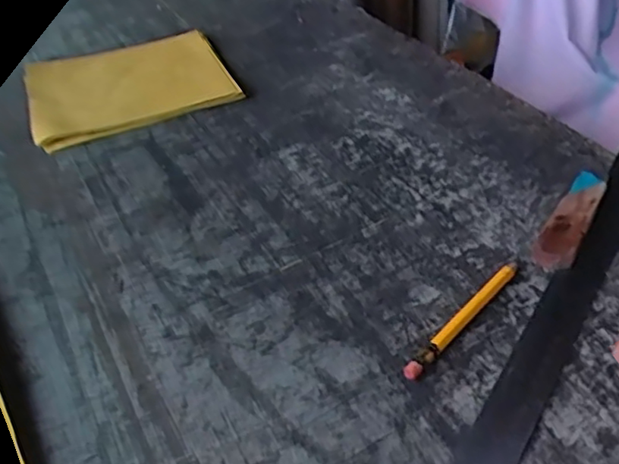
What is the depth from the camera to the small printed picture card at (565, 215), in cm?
45.1
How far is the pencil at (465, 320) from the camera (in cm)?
38.5
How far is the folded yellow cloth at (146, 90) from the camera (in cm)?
66.8
